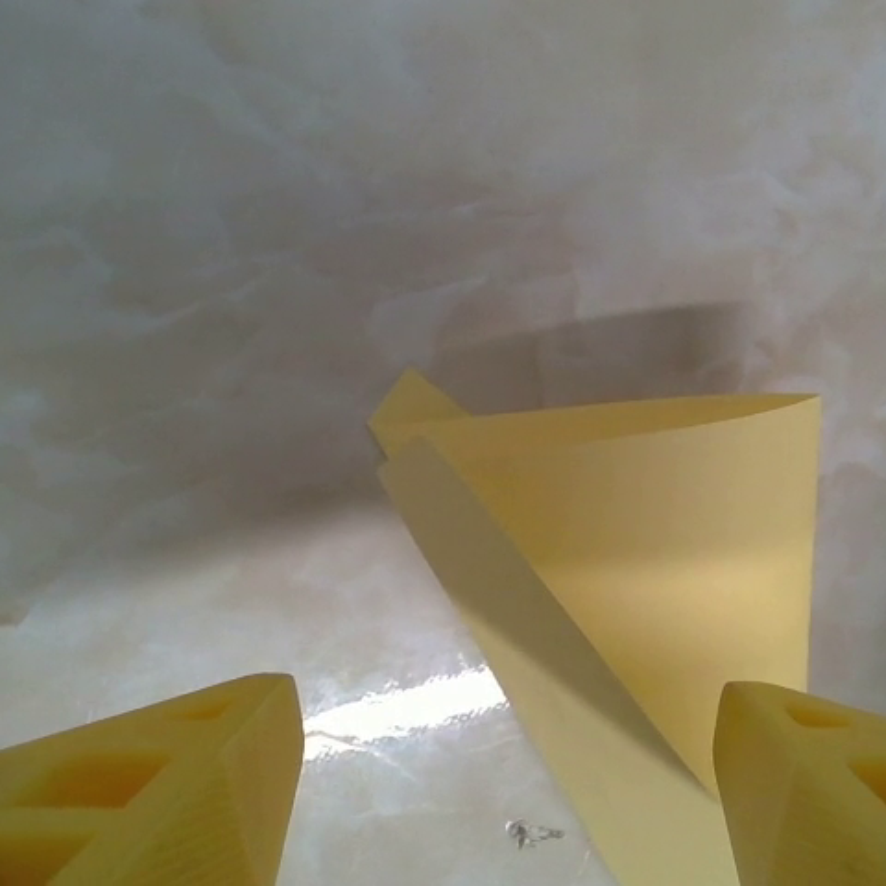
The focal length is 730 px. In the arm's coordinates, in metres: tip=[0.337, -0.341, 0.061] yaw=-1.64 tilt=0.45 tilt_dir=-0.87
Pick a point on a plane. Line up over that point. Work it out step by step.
Plane: at (665, 556)
Where the gripper would land: (430, 599)
Gap right in the image ≈ 0.034 m
Gap up in the image ≈ 0.012 m
Image right, in the arm's axes = (cos(yaw), sin(yaw)) = (cos(-1.64), sin(-1.64)) = (-0.069, -0.998)
Image up, in the arm's axes = (-sin(yaw), cos(yaw)) = (0.998, -0.069)
Move = gap right × image right + gap up × image up = 0.034 × (-0.069, -0.998) + 0.012 × (0.998, -0.069) = (0.010, -0.035) m
Target = tip + move = (0.337, -0.341) + (0.010, -0.035) = (0.347, -0.376) m
Length of the move = √(0.010² + (-0.035)²) = 0.036 m
Lined up before the move (within 0.02 m)? 0.036 ≥ 0.02, so no
